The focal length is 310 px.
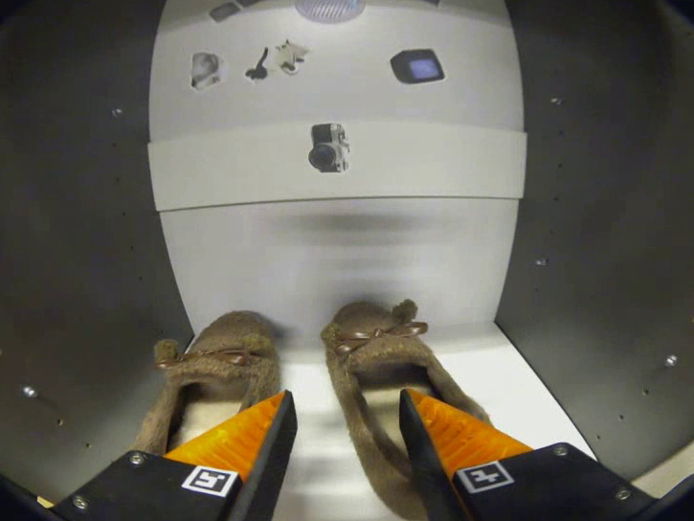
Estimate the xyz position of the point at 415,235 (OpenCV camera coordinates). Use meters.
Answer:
(0.061, -0.026, 0.270)

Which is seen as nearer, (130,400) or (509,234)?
(130,400)

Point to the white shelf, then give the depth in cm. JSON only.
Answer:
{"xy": [517, 389], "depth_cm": 22.6}

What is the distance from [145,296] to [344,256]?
0.585 ft

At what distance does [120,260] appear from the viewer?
0.191m

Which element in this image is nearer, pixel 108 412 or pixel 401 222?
pixel 108 412

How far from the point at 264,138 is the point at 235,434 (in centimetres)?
23.2

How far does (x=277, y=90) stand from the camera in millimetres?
214

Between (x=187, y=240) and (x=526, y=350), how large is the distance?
1.123 feet

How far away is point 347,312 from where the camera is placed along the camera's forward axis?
27.5cm

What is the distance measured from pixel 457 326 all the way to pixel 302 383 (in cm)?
17.6

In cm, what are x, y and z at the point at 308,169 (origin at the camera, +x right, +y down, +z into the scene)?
(-3.1, -8.4, 24.2)

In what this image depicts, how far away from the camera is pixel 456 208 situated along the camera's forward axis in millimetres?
261

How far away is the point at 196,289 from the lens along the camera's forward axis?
284 mm

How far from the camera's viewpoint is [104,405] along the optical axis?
0.142 metres

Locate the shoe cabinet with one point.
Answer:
[38, 274]

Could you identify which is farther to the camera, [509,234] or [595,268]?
[509,234]

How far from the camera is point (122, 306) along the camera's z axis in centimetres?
18.9

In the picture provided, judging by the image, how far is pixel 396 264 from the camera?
0.281 m
